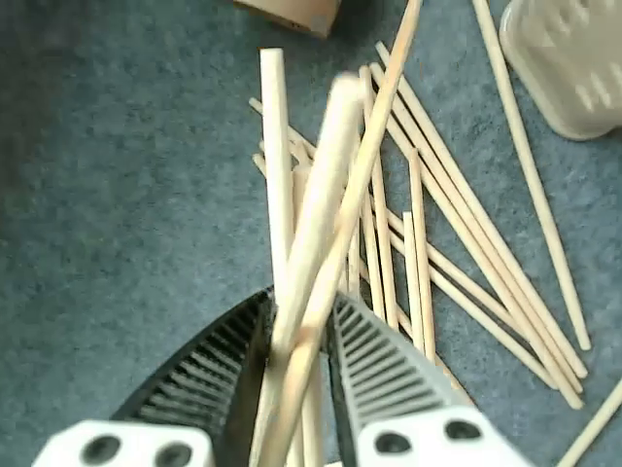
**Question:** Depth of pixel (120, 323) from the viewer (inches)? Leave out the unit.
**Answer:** 11.3

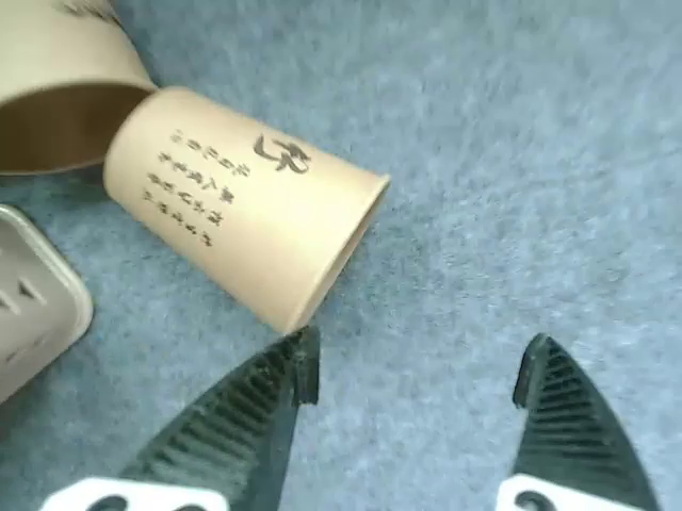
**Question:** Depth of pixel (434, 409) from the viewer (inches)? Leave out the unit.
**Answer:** 8.8

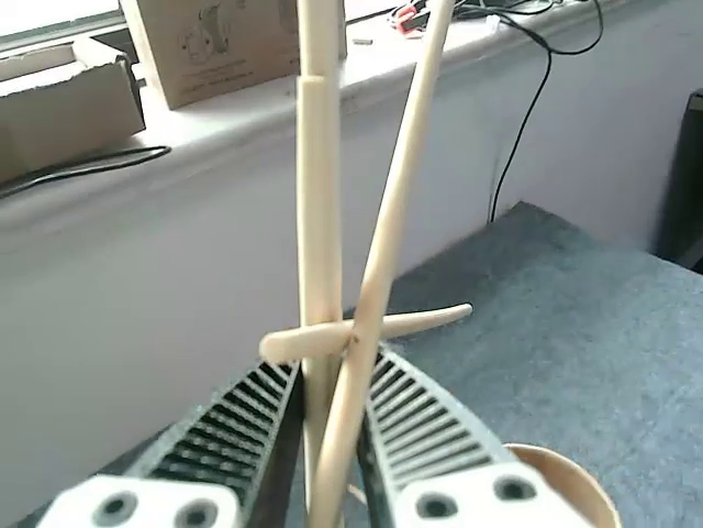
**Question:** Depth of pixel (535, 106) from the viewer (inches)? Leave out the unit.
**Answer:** 26.3

